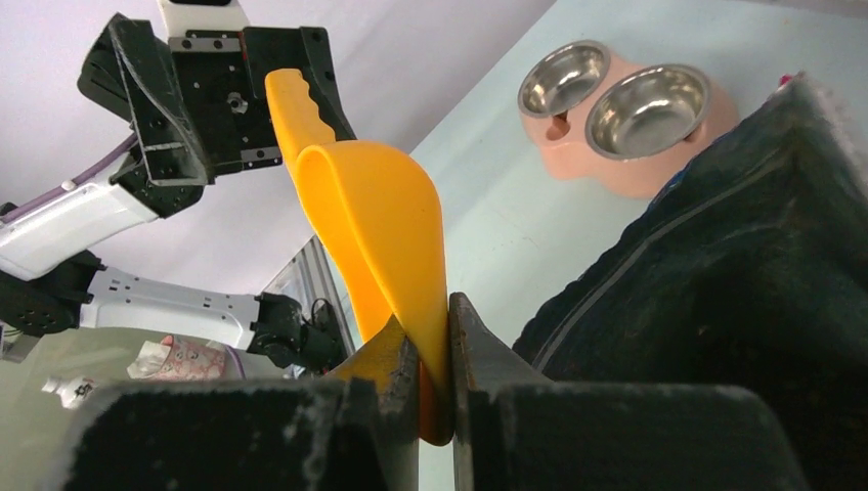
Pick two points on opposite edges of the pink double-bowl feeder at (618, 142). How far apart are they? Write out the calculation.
True span ≈ 14.8 cm
Opposite edges: (607, 188), (639, 66)
Apparent span = sqrt((639 - 607)^2 + (188 - 66)^2) = 126 px
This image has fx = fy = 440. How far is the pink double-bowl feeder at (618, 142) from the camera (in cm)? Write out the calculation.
Depth = focal length * true span / apparent span = 440 * 14.8 / 126 = 51.7 cm
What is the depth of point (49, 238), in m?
0.433
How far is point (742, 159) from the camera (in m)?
0.142
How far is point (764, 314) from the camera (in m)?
0.229
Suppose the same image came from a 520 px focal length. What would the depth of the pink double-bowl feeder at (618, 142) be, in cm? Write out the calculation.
Depth = focal length * true span / apparent span = 520 * 14.8 / 126 = 61.1 cm
